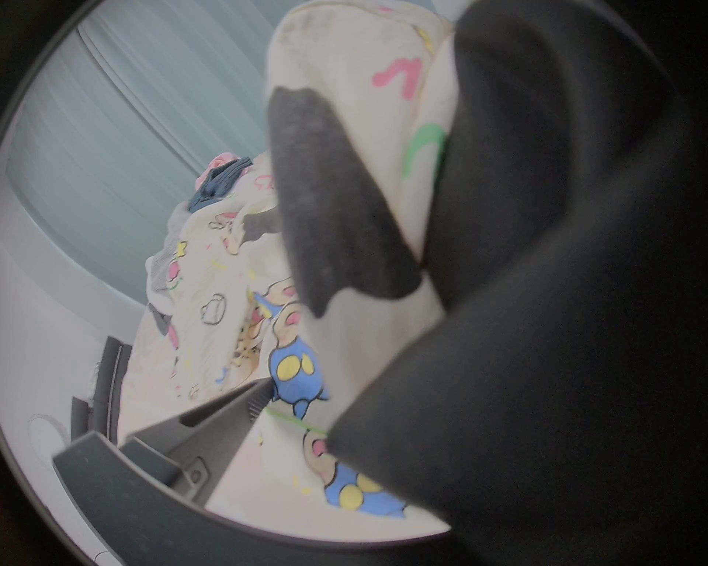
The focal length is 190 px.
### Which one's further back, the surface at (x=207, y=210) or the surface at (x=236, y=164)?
surface at (x=236, y=164)

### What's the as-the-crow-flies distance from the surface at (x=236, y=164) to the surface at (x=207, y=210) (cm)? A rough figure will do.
16

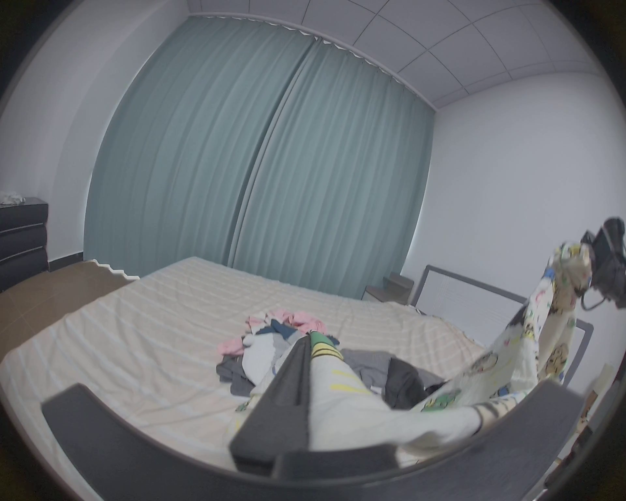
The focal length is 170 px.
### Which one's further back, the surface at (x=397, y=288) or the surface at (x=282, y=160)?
surface at (x=397, y=288)

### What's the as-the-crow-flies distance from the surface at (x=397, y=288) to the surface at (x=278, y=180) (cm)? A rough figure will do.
153

